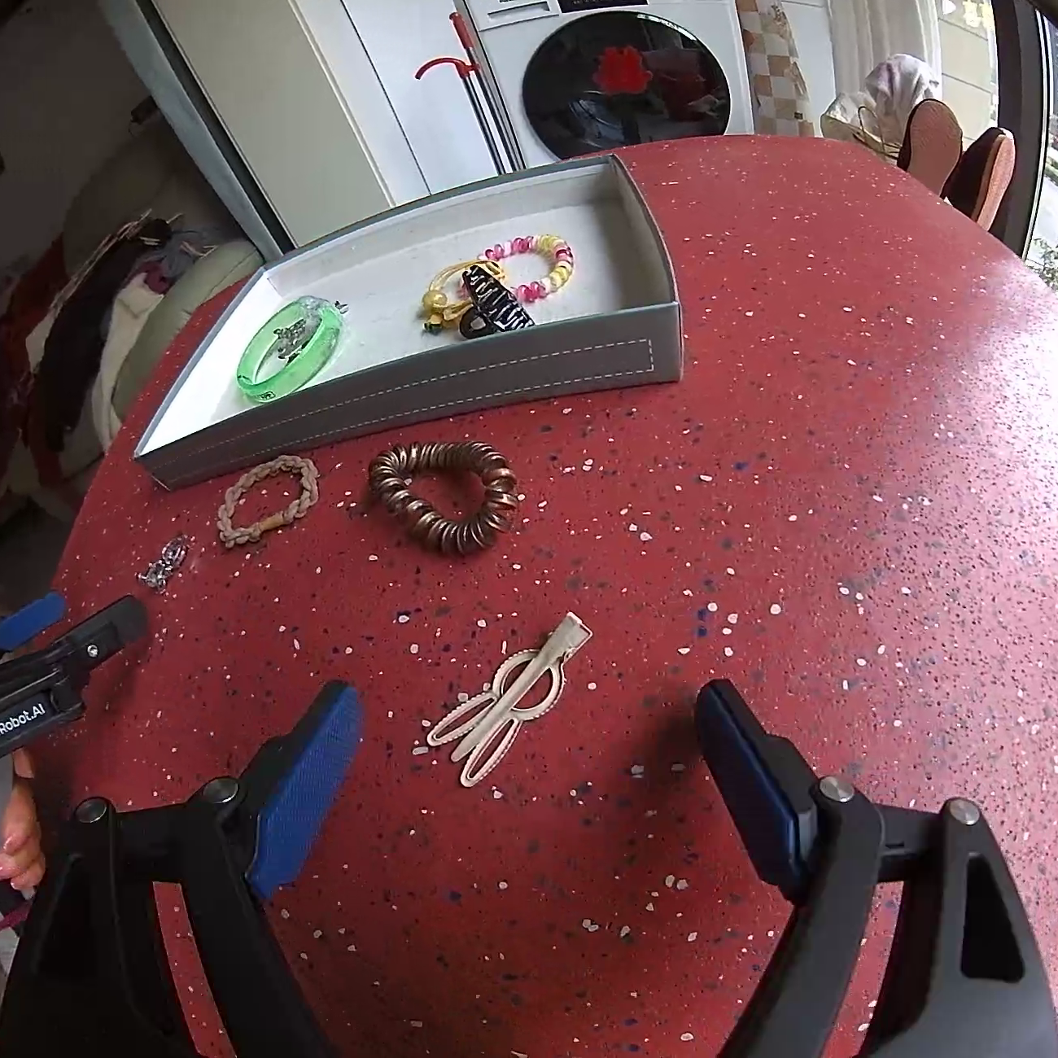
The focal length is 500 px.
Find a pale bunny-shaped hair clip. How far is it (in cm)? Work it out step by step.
Location: (512, 701)
Edge pixels: (451, 759), (589, 628)
Size in the image = √((589 - 451)² + (759 - 628)²) = 190 px
Physical size ≈ 5.4 cm
Distance = focal length · physical size / size in the image = 500 · 5.4 / 190 = 14.2 cm
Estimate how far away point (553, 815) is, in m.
0.118
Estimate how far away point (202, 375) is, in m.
0.271
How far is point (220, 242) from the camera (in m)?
0.921
